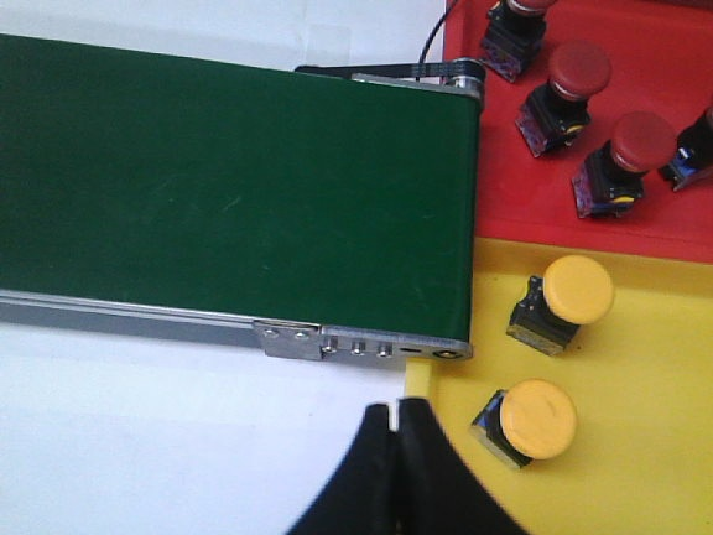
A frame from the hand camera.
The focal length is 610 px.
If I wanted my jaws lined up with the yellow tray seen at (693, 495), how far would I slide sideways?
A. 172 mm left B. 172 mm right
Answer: B
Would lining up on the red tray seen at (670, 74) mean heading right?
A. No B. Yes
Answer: B
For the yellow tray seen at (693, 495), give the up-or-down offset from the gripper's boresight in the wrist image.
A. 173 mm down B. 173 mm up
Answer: A
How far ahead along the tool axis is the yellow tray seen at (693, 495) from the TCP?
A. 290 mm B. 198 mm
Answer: B
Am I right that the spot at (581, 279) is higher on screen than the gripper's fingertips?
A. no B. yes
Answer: B
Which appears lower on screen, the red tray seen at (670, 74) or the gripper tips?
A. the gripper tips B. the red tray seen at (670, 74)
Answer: A
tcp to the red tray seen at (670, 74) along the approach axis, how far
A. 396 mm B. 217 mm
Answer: A
